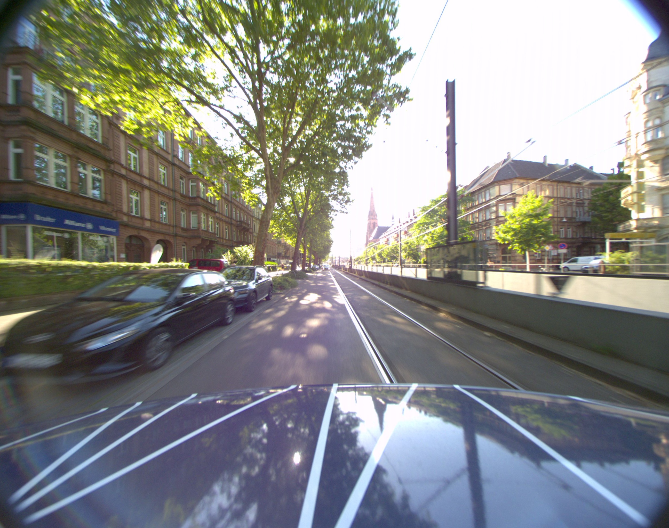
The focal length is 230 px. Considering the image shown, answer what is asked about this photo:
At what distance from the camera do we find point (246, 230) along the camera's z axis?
1802 inches

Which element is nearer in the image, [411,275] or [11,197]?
[11,197]

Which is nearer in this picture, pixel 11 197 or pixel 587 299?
pixel 587 299

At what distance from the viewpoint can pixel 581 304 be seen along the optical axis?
1082 centimetres

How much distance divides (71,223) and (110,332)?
623 inches

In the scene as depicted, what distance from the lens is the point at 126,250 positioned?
19499 millimetres

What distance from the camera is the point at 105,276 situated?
34.2 feet

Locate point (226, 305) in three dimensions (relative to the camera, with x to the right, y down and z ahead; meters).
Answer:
(-2.73, 0.98, 5.89)

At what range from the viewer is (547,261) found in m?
42.2

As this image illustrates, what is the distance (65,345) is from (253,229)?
51.5 meters

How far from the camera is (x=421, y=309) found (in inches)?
311

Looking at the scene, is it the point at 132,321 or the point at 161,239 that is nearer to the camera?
the point at 132,321

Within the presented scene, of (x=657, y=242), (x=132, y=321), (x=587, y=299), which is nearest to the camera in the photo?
(x=132, y=321)

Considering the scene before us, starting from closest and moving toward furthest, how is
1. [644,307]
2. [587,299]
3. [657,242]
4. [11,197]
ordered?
[644,307] → [587,299] → [11,197] → [657,242]

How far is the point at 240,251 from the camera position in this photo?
29.5m

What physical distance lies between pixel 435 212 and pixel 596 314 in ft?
138

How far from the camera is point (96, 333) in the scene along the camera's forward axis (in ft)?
10.0

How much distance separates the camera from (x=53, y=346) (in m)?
2.79

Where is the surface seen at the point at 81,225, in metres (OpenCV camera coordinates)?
(-14.81, -2.39, 13.67)

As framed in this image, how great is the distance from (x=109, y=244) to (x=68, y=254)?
3.32 metres

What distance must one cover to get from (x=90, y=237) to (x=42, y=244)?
241 cm

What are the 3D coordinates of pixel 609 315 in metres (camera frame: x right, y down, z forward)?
(11.34, 2.02, 9.74)

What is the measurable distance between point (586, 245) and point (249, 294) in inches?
2436
